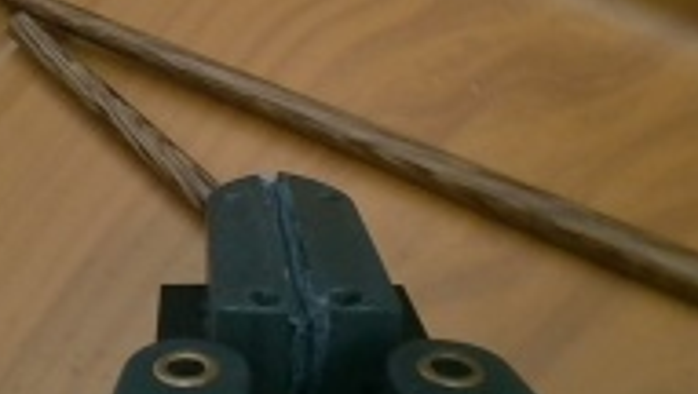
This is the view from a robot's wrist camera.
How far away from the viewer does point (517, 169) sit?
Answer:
Around 13.0 cm
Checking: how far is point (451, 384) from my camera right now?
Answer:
Around 7.1 cm
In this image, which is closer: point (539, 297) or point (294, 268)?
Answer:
Point (294, 268)
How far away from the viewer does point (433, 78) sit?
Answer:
Around 13.6 cm
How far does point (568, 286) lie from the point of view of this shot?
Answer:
Around 12.1 cm
